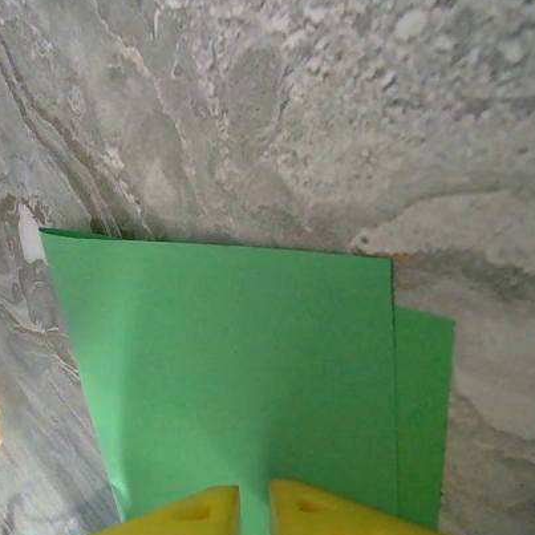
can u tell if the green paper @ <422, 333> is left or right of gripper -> right
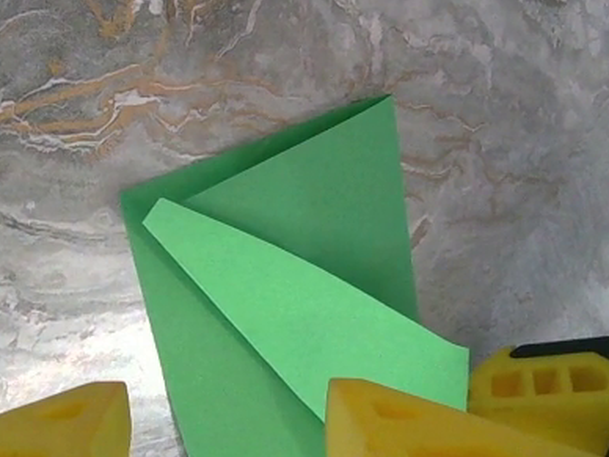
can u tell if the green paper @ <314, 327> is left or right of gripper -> right
